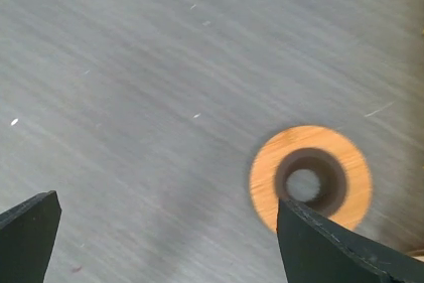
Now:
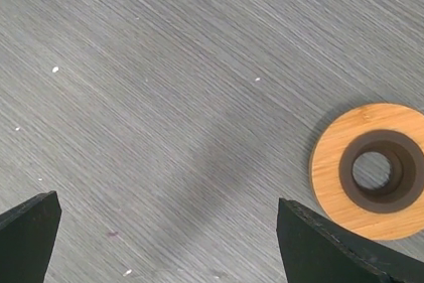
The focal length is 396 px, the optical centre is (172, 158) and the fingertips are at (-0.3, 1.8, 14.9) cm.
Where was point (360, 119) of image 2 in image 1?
[285, 141]
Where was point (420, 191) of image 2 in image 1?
[343, 198]
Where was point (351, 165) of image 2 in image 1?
[285, 182]
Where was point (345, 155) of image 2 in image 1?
[278, 173]
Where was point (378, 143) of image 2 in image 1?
[303, 159]
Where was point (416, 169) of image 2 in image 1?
[338, 179]
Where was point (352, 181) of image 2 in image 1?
[287, 196]
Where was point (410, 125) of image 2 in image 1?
[327, 142]
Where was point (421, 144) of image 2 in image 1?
[339, 157]
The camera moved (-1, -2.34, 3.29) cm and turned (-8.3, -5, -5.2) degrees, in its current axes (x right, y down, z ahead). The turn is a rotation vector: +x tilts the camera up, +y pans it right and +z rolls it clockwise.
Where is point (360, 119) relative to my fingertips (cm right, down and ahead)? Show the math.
Match in image 1: (285, 141)
Lens distortion: small
Without the rotation = (285, 141) rotated by (8.3, 5, 5.2) degrees = (329, 94)
Disparity in x = 329 − 360 = -31 px
Pixels from centre = 329 − 172 = 157 px
Depth = (focal length × move right − pixels from centre × move ahead) / disparity = (396 × (-1) − 157 × 3.29) / (-31) = (-396 − 516.53) / (-31) = -912.53 / (-31) = 29.4 cm
Right of the camera = (x − centre x) × depth / focal length = (360 − 172) × 29.4 / 396 = 14.0 cm
Down from the camera = (y − centre y) × depth / focal length = (119 − 158) × 29.4 / 396 = -2.9 cm
Offset = (right, down, depth) − fingertips = (14.0, -2.9, 29.4) − (-0.3, 1.8, 14.9) = (14.3, -4.7, 14.5) cm
If I closed now, would that point be between the fingertips? no
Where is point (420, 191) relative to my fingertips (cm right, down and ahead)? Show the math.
Match in image 1: (343, 198)
Lens distortion: small, but the point shifts too little to triangulate reliably
Depth ≈ 27.9 cm
Right of the camera ≈ 17.7 cm
Down from the camera ≈ 2.4 cm
Offset = (right, down, depth) − fingertips = (17.7, 2.4, 27.9) − (-0.3, 1.8, 14.9) = (18.0, 0.6, 13.0) cm
If I closed now, would that point be between the fingertips? no
